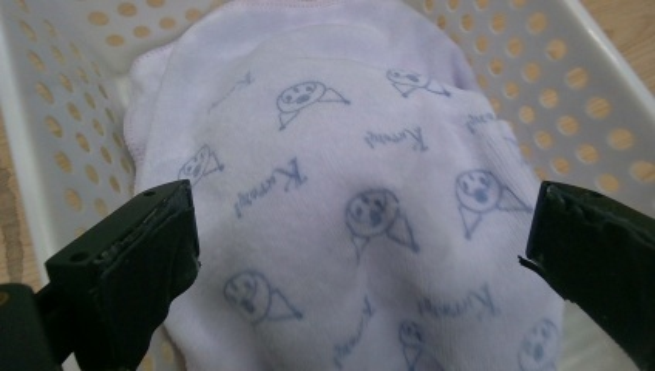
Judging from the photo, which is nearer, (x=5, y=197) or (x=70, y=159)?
(x=70, y=159)

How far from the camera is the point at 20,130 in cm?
10.7

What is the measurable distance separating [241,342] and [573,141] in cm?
16.7

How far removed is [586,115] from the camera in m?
0.14

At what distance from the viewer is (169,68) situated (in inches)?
6.75

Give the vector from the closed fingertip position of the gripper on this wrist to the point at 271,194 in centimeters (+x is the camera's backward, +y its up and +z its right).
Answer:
(0.0, 0.5, -2.9)

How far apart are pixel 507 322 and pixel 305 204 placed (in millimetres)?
80

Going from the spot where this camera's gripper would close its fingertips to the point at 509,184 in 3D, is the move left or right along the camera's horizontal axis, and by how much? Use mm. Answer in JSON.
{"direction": "right", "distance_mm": 55}

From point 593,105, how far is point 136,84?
225 mm

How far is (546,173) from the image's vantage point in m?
0.17

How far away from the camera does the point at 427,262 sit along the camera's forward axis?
11.2cm

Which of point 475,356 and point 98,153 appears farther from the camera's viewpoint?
point 98,153

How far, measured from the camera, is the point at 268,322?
0.370 ft

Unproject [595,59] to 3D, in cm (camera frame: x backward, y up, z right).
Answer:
(-13.3, 5.1, 10.7)

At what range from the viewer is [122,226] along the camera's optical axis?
64 millimetres

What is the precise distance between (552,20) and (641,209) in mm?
87

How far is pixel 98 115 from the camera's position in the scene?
0.16m

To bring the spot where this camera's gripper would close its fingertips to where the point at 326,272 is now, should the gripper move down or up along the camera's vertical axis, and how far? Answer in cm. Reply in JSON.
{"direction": "down", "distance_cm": 2.2}

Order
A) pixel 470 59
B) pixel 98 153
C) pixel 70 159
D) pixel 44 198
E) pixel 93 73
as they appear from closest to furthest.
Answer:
pixel 44 198 → pixel 70 159 → pixel 98 153 → pixel 93 73 → pixel 470 59

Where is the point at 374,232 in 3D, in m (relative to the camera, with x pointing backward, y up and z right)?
(-0.114, -0.016, 0.016)

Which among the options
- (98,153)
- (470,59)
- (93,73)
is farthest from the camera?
(470,59)

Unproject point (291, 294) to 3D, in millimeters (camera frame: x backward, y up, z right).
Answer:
(-112, -36, -12)

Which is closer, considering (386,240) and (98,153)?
(386,240)

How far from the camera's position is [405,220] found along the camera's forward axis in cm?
11.2

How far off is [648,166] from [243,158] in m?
0.16

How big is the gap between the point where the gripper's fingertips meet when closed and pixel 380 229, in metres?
0.01

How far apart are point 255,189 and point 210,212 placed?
1.7 cm
